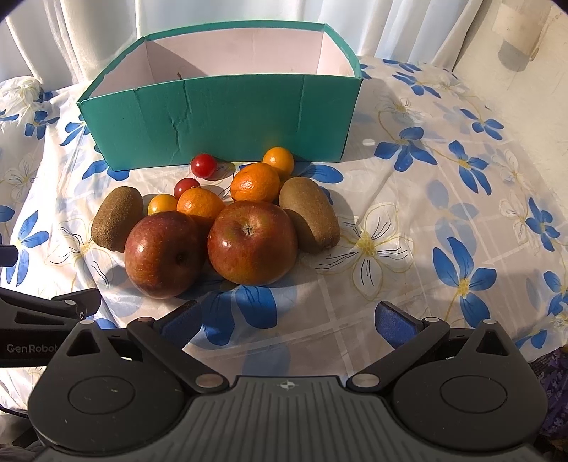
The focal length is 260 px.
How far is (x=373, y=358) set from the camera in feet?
0.62

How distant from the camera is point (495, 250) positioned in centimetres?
24.5

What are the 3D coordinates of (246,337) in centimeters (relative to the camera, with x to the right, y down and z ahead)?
(-3.1, 7.4, 19.2)

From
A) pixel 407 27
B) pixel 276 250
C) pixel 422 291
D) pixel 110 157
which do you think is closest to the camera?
pixel 276 250

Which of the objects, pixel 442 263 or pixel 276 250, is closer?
pixel 276 250

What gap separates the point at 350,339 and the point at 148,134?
0.27 m

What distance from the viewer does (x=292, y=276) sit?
0.22m

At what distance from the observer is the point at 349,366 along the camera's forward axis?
0.607 feet

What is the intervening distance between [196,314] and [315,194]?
14.0 centimetres

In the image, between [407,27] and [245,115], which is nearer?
[245,115]

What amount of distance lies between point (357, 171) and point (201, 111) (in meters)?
0.17

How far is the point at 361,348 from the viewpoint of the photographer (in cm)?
19.2

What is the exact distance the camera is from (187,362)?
0.06 m

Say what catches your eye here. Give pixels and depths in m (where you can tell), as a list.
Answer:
- beige wall [525,60]
- open teal box [227,117]: 0.221 m
- cloth [443,220]: 0.258 m

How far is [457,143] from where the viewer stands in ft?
1.09

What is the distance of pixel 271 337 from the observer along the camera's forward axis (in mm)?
193

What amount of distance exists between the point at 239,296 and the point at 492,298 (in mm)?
259

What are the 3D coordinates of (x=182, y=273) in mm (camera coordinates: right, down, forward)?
(-74, 23, 177)
